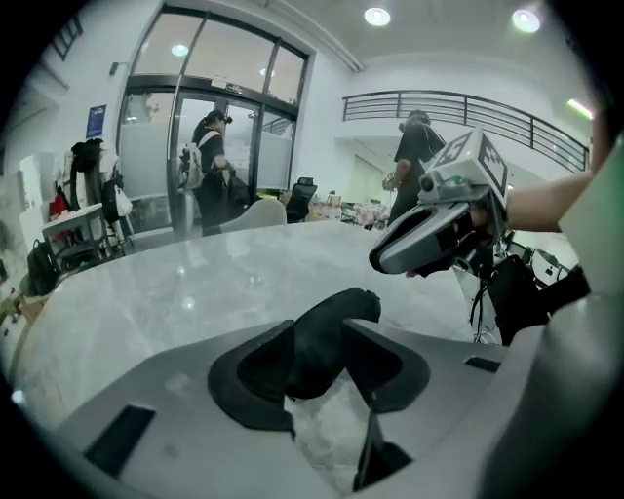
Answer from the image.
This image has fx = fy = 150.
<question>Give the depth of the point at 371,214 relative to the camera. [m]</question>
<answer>1.547</answer>
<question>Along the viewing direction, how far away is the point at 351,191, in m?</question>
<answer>4.686</answer>
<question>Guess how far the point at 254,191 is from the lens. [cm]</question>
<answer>287.9</answer>
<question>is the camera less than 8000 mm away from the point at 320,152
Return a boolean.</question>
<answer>True</answer>
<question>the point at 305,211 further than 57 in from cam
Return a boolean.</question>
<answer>True</answer>
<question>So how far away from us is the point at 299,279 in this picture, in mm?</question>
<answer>293</answer>
